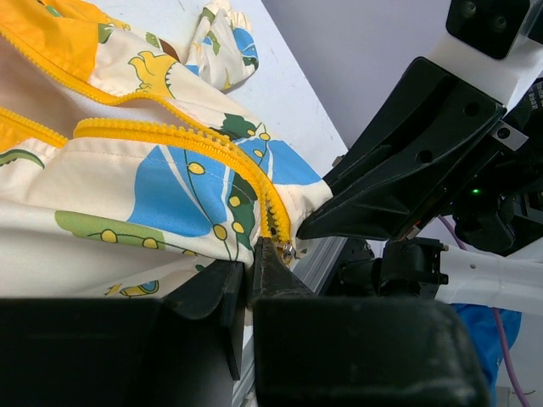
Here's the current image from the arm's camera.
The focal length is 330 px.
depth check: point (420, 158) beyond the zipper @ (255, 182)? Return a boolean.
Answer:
True
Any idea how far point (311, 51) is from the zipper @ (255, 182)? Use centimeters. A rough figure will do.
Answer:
57cm
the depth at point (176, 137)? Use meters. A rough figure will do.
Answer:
0.13m
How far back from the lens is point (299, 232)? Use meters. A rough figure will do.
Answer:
0.18m
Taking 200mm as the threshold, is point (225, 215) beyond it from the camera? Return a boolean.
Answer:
False
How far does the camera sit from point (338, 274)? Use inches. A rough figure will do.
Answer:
20in
